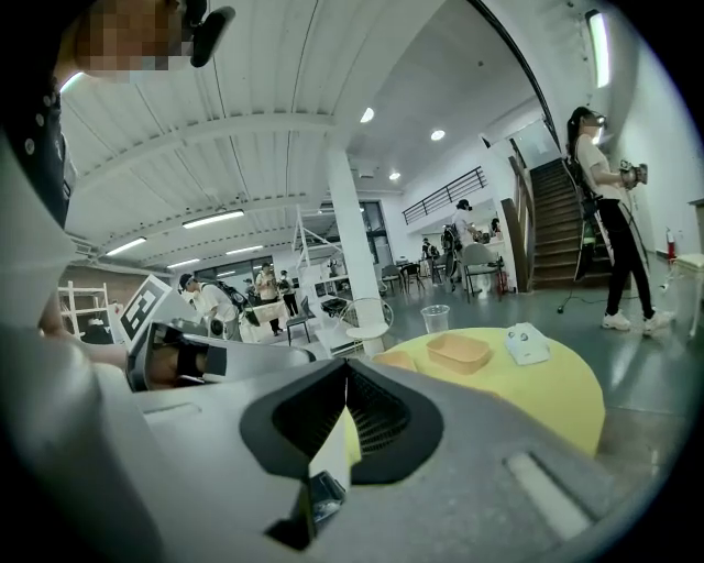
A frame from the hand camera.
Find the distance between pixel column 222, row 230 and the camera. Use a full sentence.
The camera is separated from pixel column 222, row 230 by 368.0 cm.
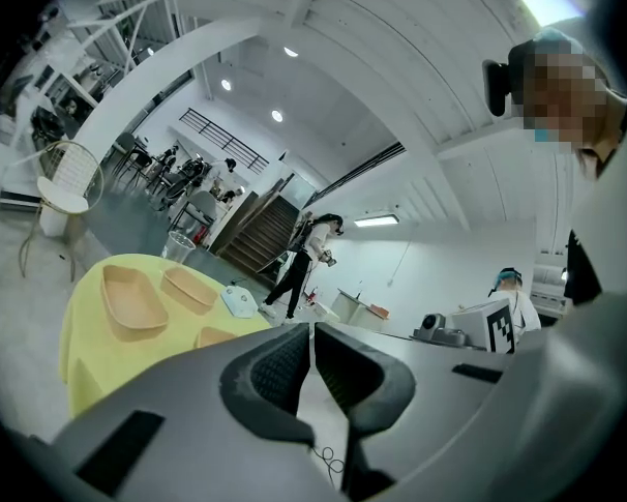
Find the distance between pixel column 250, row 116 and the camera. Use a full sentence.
The camera is separated from pixel column 250, row 116 by 523.5 cm.
